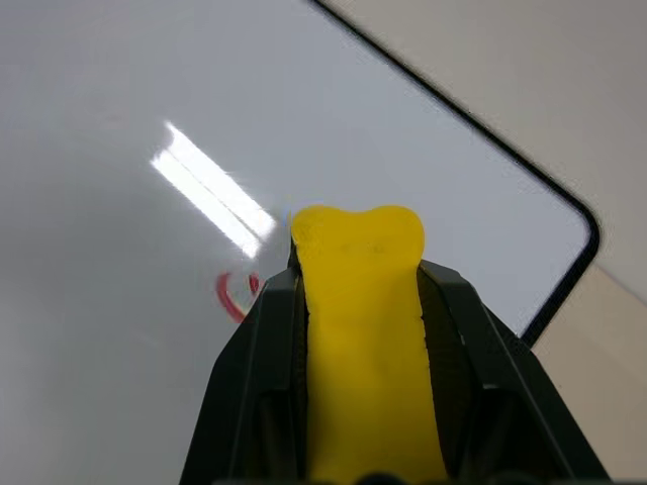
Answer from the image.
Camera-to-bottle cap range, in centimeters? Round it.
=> I can't see the bottle cap here.
At which pixel can you see the eraser, and how far away, in centimeters?
=> 364,332, 9 cm
